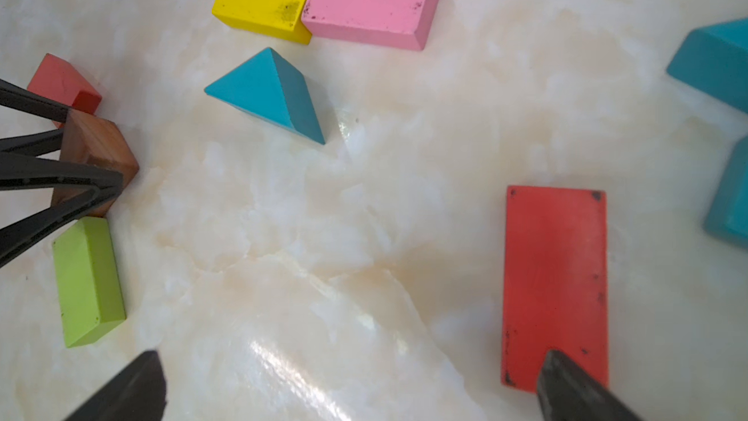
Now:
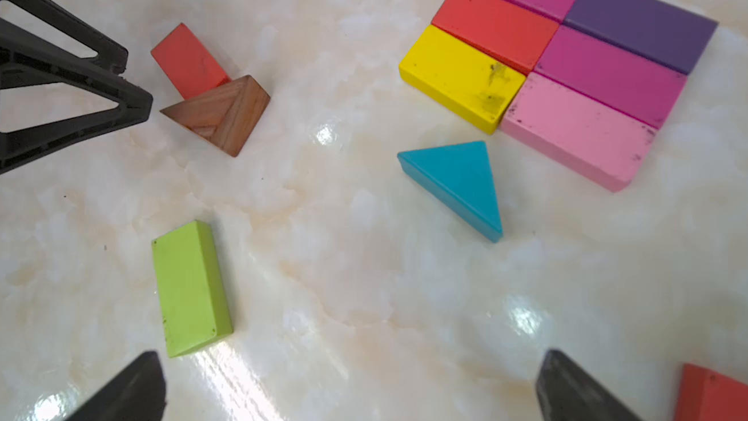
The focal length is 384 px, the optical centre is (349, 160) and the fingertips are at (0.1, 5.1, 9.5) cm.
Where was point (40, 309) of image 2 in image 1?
out of view
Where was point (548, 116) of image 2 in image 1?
[337, 2]
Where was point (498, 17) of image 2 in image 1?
out of view
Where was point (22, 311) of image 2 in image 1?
out of view
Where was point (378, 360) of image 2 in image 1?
[245, 294]
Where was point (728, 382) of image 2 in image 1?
[529, 190]
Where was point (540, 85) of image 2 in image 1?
out of view
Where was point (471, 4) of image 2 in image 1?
out of view
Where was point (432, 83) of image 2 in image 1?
[239, 16]
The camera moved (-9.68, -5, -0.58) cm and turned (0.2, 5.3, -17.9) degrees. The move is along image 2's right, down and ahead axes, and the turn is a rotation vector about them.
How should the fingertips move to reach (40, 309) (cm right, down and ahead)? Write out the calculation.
Same point in image 1: out of view, so can't triangulate
Depth: about 23.6 cm
Right of the camera: about -19.0 cm
Down from the camera: about 8.6 cm
From the fingertips = (right, down, depth) - fingertips = (-19.0, 8.6, 23.6) - (0.1, 5.1, 9.5) = (-19.1, 3.5, 14.1) cm
Between the fingers? no
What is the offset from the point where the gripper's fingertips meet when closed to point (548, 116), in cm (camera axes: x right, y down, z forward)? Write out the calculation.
Same point in image 1: (337, 2)
Lens distortion: small
With the camera's turn undone = (337, 2) rotated by (-0.2, -5.3, 17.9) degrees = (351, 2)
Parallax in x = 351 - 548 = -197 px
Pixels from centre = 351 - 349 = 2 px
Depth = (focal length * move right - pixels from centre * move ahead) / parallax = (384 * (-9.68) - 2 * (-0.58)) / (-197) = (-3717.12 - (-1.16)) / (-197) = -3715.96 / (-197) = 18.9 cm
Right of the camera: about 9.8 cm
Down from the camera: about -2.0 cm
From the fingertips = (right, down, depth) - fingertips = (9.8, -2.0, 18.9) - (0.1, 5.1, 9.5) = (9.7, -7.1, 9.4) cm
Between the fingers? no
